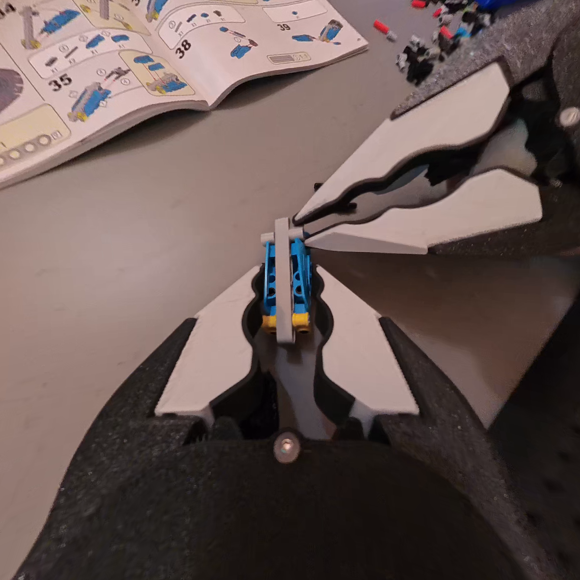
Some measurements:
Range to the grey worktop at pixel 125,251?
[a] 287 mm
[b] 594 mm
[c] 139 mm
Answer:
[c]
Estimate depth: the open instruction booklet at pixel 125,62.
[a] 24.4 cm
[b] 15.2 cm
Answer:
[b]
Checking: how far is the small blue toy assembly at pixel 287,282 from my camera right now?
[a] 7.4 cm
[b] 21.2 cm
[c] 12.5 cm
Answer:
[c]
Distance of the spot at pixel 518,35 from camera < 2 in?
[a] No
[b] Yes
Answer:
[a]
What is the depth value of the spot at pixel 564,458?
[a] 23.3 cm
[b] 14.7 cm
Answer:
[b]
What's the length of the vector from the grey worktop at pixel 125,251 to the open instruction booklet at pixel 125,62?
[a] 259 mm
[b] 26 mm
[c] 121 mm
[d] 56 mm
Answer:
[c]
